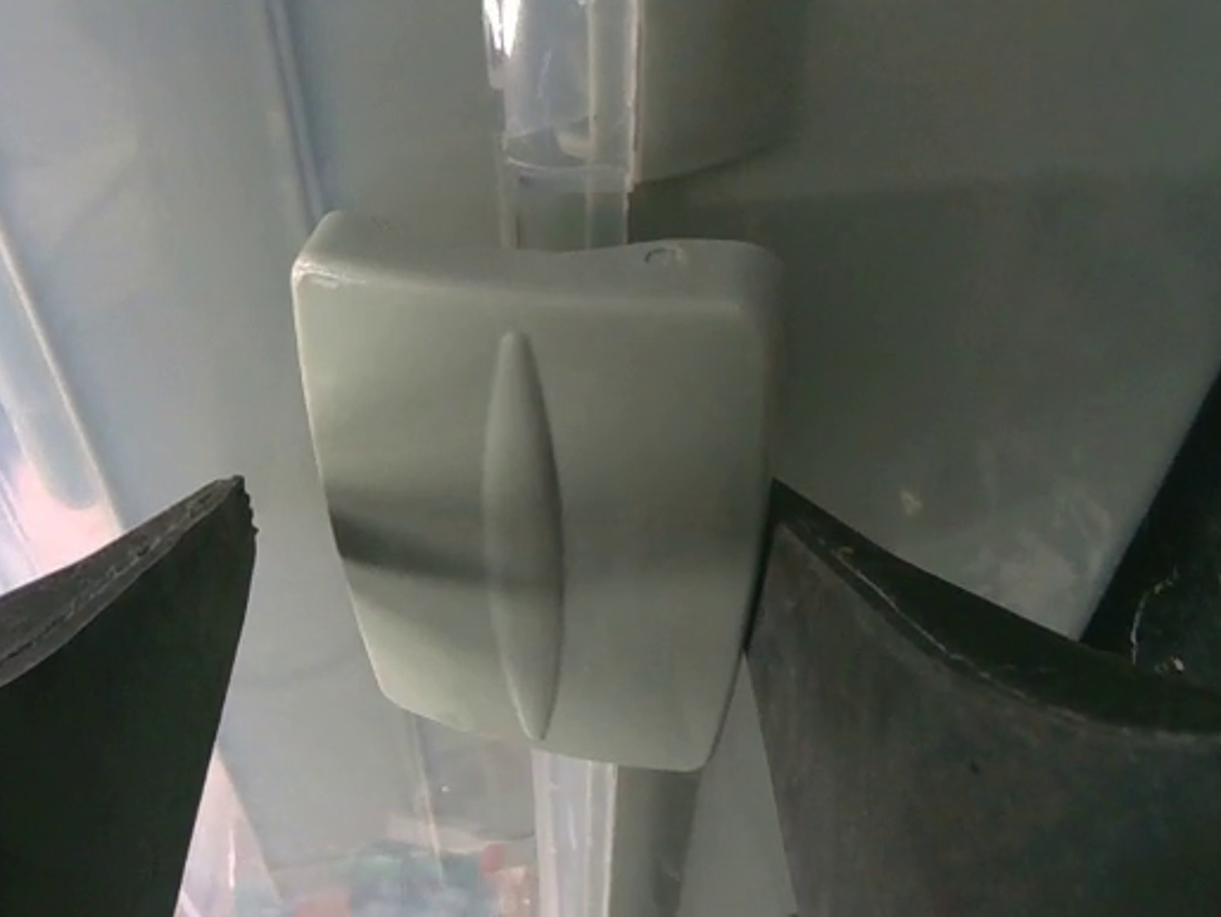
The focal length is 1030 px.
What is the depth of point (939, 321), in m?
0.155
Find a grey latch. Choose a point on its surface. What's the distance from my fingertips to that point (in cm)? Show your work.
Where the fingertips would meet: at (446, 479), depth ≈ 14.9 cm
Grey latch: at (538, 383), depth ≈ 12.9 cm
Ahead = object depth − fingertip depth = 12.9 − 14.9 = -2.0 cm
Right of the fingertips ≈ 1.3 cm
Down from the fingertips ≈ -1.4 cm
Total distance = √(ahead² + right² + down²) = √((-2.0)² + 1.3² + (-1.4)²) = 2.8 cm
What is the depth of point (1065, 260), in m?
0.150
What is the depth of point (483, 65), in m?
0.143
